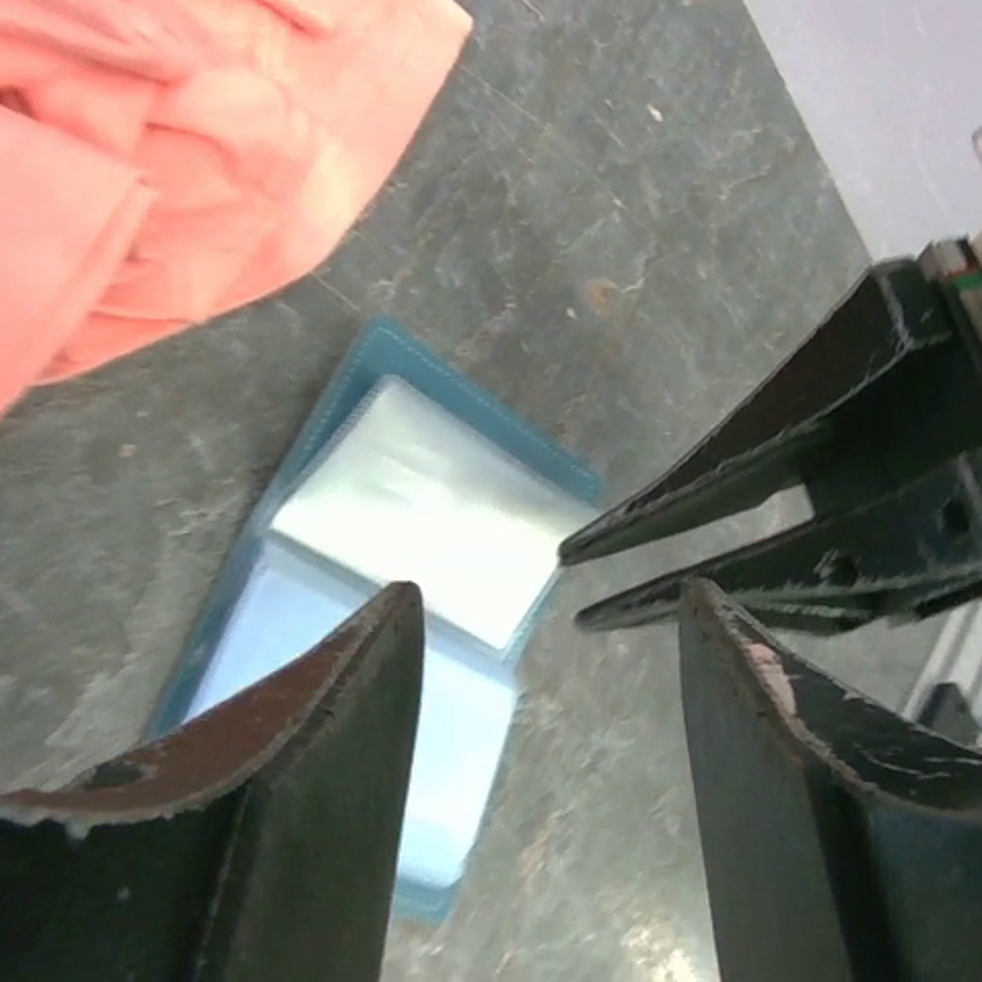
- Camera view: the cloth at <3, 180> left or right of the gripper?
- Left
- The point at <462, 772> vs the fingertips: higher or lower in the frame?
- Lower
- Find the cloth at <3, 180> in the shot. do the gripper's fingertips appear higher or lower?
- Lower
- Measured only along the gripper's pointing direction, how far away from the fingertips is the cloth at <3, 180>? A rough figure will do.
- Around 10 cm
